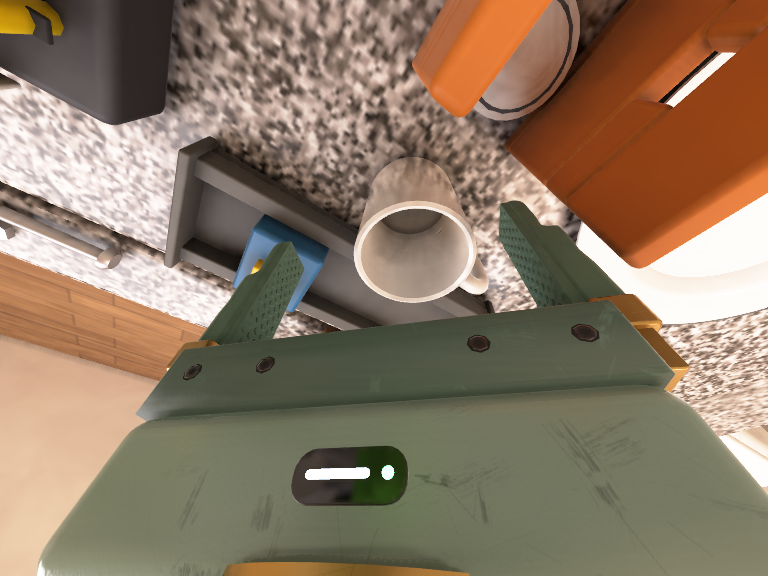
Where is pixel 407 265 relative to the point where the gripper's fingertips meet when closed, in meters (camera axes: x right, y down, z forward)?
(0.013, 0.010, 0.055)

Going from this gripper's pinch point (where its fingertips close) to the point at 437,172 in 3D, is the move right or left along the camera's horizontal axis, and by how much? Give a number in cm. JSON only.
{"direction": "right", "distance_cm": 3.1}

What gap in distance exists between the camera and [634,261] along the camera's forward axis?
0.090 meters

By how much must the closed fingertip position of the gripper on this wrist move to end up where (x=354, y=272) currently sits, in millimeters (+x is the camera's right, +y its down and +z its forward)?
(-33, 12, 113)

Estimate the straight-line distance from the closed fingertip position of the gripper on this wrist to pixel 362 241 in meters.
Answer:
0.017

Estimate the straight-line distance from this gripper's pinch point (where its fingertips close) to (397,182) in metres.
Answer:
0.037

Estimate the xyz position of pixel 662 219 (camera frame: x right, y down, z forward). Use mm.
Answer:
(84, -21, 83)

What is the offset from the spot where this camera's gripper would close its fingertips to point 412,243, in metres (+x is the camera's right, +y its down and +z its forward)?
(0.019, -0.010, 0.076)

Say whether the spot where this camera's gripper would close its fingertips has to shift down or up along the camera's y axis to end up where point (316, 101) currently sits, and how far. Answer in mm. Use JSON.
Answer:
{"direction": "up", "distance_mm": 97}

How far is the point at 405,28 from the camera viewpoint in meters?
0.157

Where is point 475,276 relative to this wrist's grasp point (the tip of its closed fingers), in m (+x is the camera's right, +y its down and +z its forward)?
(0.063, 0.018, 0.052)

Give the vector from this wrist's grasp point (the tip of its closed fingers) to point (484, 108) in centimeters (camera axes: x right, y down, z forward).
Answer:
(5.5, -8.0, 1.3)

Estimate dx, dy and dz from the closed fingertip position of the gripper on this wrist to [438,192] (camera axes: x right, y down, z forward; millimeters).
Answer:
(25, -26, 0)

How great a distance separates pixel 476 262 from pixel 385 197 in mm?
98

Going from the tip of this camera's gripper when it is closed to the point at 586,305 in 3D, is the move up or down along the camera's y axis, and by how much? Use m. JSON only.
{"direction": "down", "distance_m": 0.030}

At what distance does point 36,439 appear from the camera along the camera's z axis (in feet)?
5.685

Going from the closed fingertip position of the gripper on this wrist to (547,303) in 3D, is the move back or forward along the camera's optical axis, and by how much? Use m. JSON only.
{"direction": "back", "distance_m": 0.055}

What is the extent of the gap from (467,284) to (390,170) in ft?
0.304

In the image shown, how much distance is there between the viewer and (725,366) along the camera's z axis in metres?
0.347

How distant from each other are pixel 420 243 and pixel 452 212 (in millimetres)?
85
